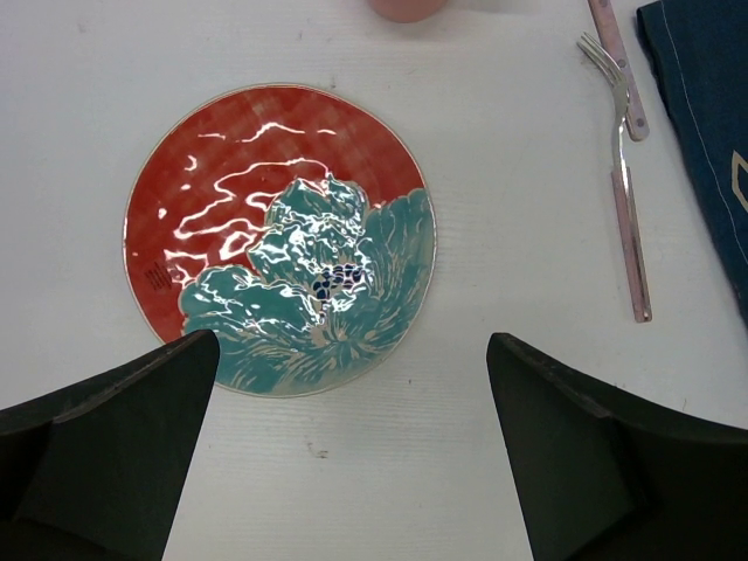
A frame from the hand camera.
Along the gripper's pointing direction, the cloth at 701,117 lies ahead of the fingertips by 22.8 centimeters.
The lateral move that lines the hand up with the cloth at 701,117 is 24.9 centimeters to the right.
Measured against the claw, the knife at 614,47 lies right.
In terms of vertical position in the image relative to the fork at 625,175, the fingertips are further down.
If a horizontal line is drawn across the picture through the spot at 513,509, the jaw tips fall above it.
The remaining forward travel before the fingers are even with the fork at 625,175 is 19.8 centimeters.
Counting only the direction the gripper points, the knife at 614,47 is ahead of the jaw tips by 26.9 centimeters.
